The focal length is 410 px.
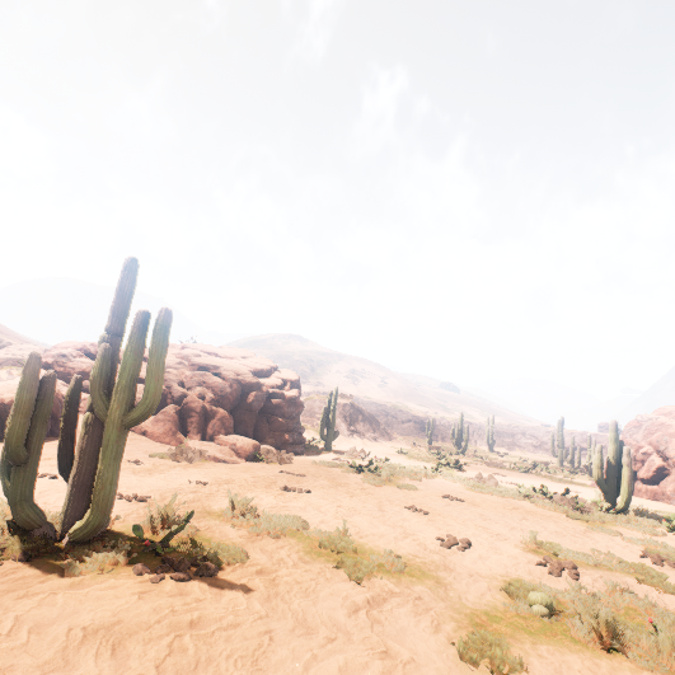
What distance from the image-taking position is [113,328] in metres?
5.76

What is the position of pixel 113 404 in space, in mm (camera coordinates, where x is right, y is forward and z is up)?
(-2867, 5094, -879)

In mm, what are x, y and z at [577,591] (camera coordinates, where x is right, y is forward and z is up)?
(3209, 5581, -3433)

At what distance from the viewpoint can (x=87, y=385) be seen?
1623 cm

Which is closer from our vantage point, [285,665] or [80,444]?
[285,665]

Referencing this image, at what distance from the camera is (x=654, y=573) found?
7.13 metres

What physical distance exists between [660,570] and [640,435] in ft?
57.7

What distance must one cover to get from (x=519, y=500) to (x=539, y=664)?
35.6 ft

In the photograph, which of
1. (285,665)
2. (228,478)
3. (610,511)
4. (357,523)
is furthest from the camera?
(610,511)

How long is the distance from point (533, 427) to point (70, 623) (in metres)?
69.6

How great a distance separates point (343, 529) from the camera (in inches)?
270

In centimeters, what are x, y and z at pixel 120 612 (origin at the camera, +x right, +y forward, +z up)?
(-200, 367, -253)

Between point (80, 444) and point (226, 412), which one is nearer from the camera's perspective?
point (80, 444)

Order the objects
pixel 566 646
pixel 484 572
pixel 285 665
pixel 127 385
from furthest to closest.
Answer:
pixel 484 572, pixel 127 385, pixel 566 646, pixel 285 665

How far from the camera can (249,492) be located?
902 centimetres

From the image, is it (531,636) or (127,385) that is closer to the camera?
(531,636)

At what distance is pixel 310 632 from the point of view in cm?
383

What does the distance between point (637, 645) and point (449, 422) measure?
6064 cm

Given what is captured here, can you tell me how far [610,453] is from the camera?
1370 centimetres

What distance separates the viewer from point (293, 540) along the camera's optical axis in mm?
6361

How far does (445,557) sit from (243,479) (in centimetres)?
557

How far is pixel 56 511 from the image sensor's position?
5.63 meters

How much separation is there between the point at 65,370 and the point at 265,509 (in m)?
13.4
